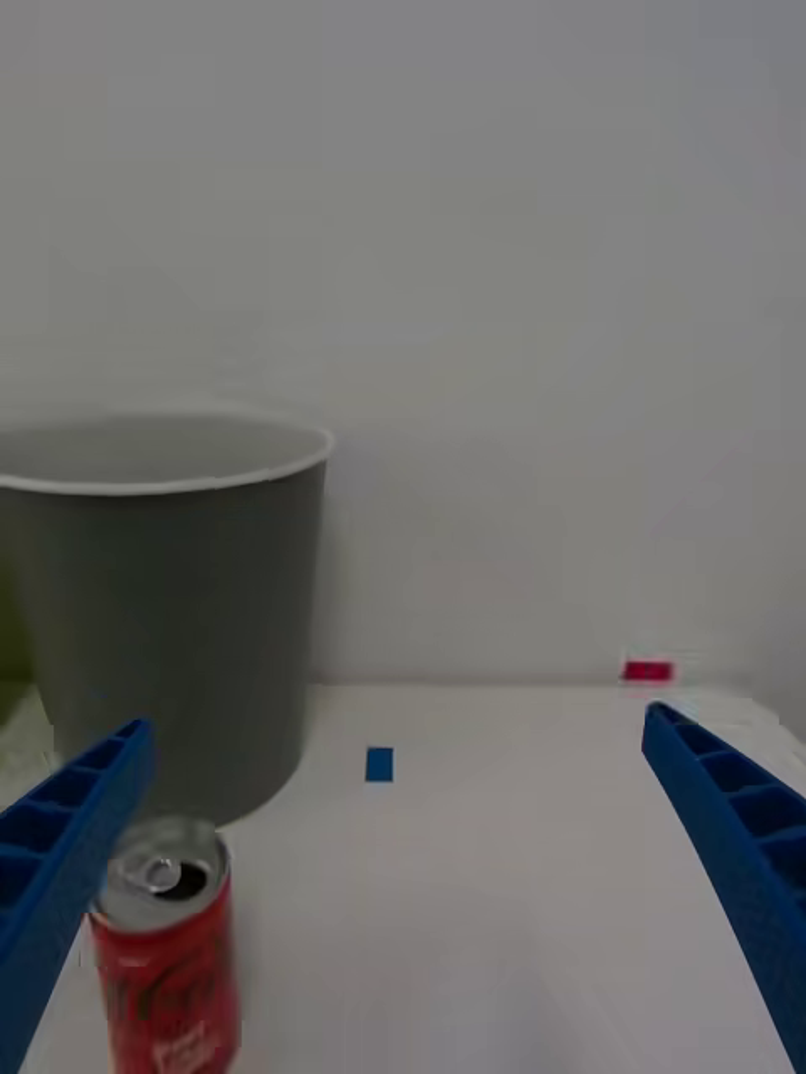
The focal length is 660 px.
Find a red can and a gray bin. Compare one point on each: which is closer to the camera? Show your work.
Red can: pixel (165, 965), depth ≈ 23.9 cm
Gray bin: pixel (168, 604), depth ≈ 33.7 cm
Depths: 23.9 < 33.7
Closer: red can
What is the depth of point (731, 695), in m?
0.58
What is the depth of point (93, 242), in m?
0.44
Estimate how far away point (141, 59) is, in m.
0.40
